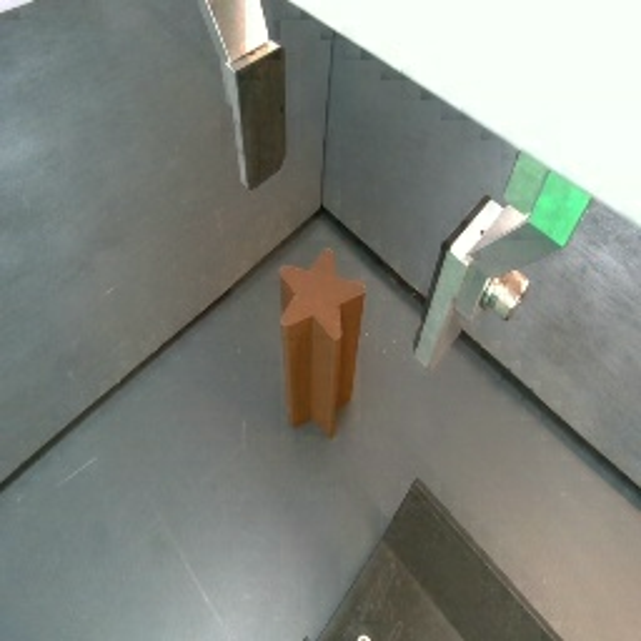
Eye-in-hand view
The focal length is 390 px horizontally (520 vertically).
(1) Camera distance of the point at (186, 121) (centimetres)?
Solution: 33.4cm
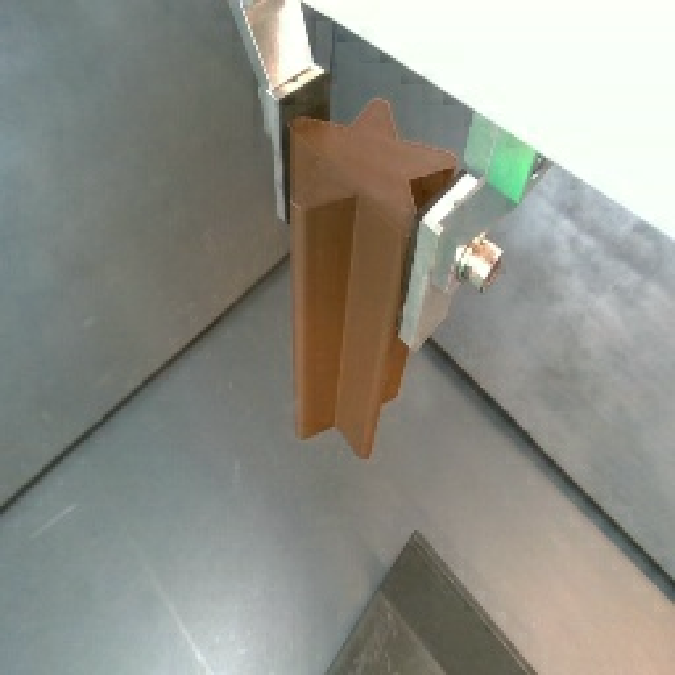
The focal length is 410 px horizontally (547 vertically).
(2) Camera distance of the point at (560, 518) (centimetres)?
Solution: 31.1cm
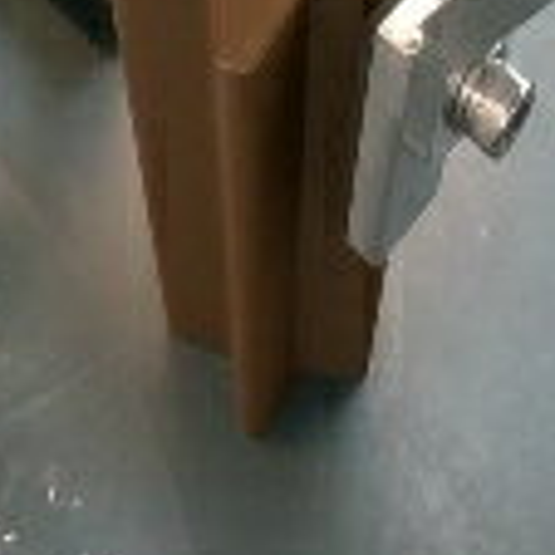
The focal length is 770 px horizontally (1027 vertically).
(3) Camera distance of the point at (429, 282) (centimetres)?
Solution: 21.2cm
